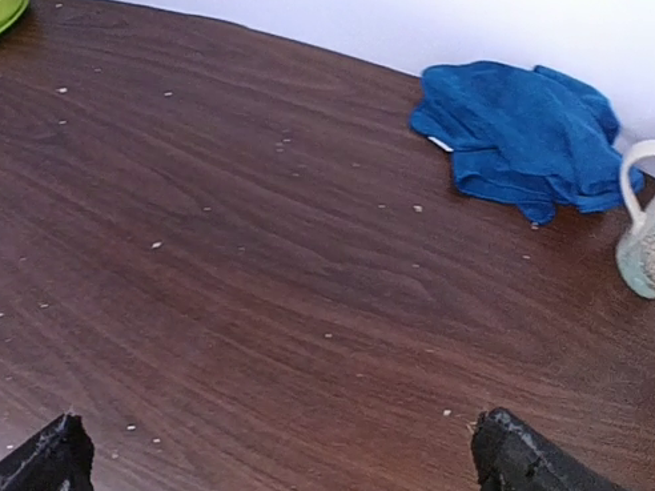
Would turning the camera right reduce the error in centring the towel @ (529, 133)? yes
Should someone behind the camera, looking the same way, grab the towel @ (529, 133) with their right or left hand if they want to reach across their body? left
